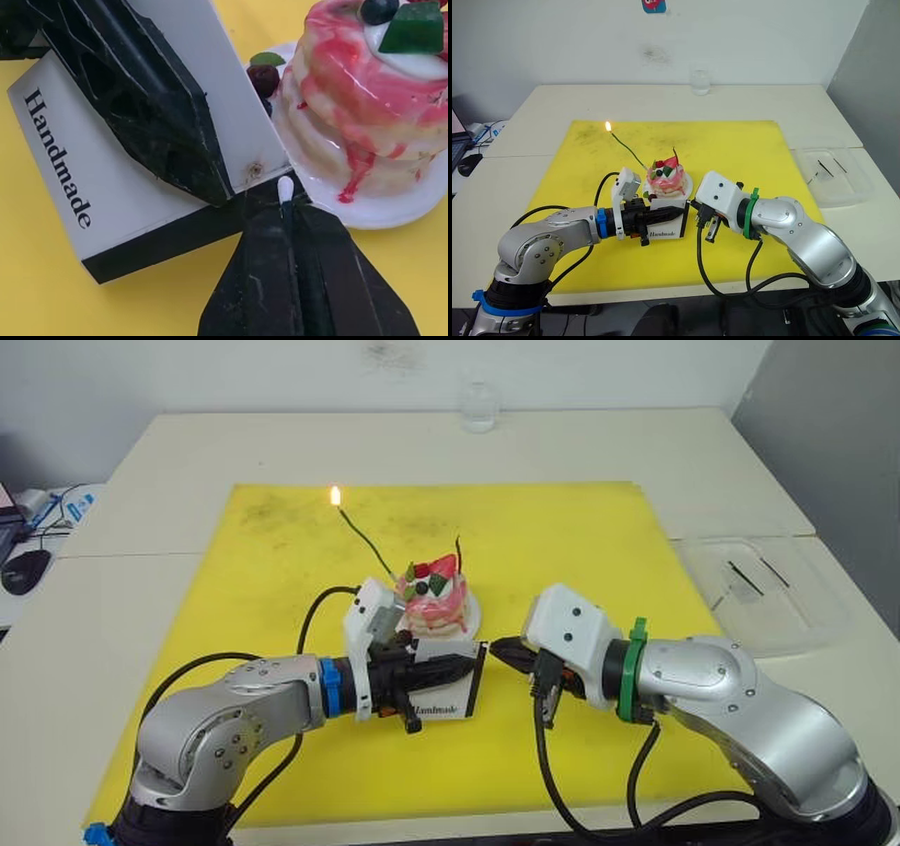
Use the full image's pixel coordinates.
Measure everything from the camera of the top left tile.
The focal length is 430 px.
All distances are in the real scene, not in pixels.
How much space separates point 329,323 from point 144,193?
73mm

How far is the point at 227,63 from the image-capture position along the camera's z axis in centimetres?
10.3

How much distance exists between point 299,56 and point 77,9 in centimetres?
11.3

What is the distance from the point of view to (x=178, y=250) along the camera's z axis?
0.401ft

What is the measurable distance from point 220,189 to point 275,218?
0.02m

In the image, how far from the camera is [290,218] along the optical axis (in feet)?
0.30

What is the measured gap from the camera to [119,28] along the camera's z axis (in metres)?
0.10

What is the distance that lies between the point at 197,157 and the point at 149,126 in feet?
0.05

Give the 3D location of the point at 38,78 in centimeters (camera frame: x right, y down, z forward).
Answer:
(-5.7, -2.7, 13.4)

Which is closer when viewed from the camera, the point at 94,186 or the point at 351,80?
the point at 94,186

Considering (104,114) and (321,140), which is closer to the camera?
(104,114)

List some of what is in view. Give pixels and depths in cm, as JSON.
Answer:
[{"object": "small white plate", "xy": [416, 194], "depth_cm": 20.1}, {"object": "match", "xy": [285, 189], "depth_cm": 10.1}]

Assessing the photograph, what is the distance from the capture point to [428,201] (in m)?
0.20

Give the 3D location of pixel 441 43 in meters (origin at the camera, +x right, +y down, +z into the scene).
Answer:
(0.083, -0.047, 0.156)

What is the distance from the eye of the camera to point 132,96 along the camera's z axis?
0.10 meters

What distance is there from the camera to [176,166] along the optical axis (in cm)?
10.8

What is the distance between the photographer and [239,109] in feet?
0.34
